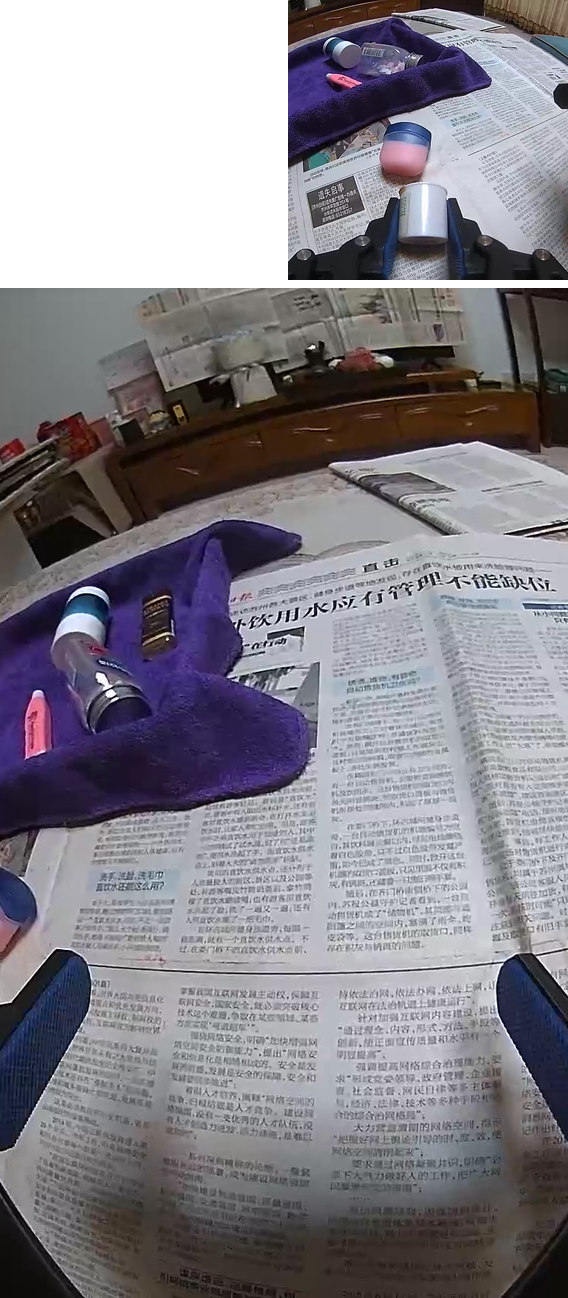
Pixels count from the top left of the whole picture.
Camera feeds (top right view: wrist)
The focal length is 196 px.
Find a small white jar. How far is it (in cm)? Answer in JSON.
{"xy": [423, 213], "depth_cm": 10.0}
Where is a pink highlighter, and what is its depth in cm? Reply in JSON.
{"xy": [343, 82], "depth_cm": 19.7}
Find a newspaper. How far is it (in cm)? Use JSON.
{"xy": [537, 156], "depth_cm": 15.8}
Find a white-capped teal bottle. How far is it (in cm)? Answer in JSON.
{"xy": [342, 52], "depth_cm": 21.5}
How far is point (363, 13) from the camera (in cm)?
154.9
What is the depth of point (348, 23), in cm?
154.6
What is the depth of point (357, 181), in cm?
14.0
